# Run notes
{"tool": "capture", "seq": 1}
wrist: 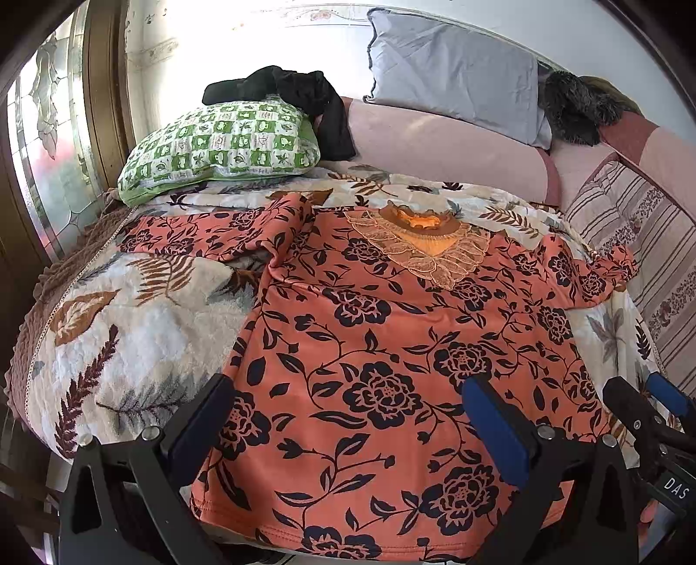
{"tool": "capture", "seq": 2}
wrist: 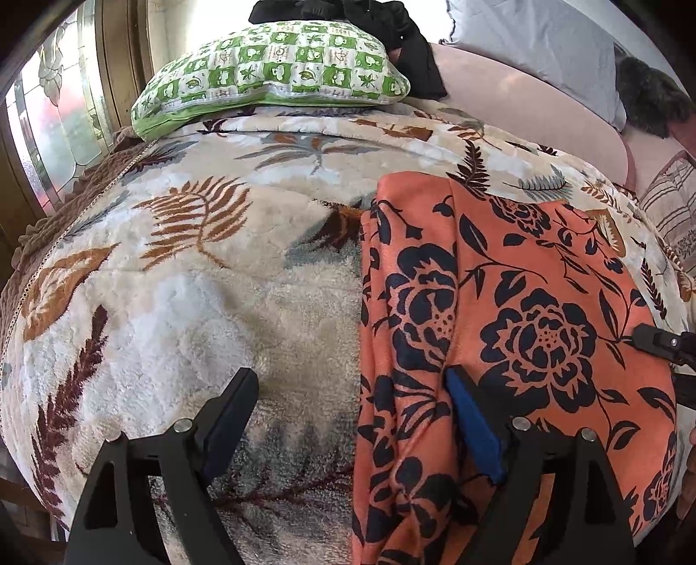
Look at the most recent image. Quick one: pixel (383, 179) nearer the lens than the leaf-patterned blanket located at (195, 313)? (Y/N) N
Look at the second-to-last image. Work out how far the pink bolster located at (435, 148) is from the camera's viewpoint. 58 cm, roughly.
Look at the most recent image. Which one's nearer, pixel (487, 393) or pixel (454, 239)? Going with pixel (487, 393).
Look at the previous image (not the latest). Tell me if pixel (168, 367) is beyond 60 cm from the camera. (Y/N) N
